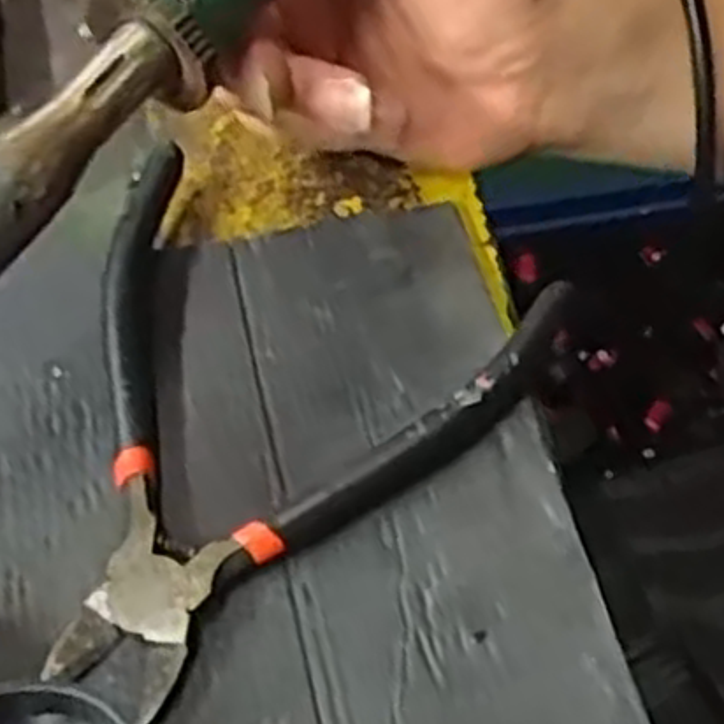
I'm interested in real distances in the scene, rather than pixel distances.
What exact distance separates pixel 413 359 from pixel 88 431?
0.271ft

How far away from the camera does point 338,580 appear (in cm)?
27.8

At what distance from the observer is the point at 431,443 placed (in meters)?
0.285

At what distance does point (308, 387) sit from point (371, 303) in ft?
0.094

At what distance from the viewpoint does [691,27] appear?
339 mm

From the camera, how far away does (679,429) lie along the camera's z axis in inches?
38.24

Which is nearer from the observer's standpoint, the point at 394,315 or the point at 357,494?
the point at 357,494

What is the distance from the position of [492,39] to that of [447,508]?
0.396ft

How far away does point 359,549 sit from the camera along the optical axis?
28.1cm

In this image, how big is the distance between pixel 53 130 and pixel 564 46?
5.41 inches

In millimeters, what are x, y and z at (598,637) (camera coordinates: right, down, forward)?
(52, 61, 264)

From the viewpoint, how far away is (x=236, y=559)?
0.271m

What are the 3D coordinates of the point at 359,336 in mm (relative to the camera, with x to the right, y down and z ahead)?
(-1, -7, 310)

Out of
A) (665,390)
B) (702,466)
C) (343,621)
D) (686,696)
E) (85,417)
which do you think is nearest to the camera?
(343,621)

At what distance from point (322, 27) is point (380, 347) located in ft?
0.308

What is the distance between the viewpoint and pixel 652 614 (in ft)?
1.178

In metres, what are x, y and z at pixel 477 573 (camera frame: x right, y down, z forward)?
(0.027, 0.049, 0.276)

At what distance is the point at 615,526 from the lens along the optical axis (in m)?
0.394

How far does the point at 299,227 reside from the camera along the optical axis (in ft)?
1.111

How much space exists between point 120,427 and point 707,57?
0.638ft

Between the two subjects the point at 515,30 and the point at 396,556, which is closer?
the point at 396,556

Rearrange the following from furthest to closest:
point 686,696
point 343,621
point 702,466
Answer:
point 702,466 > point 686,696 > point 343,621
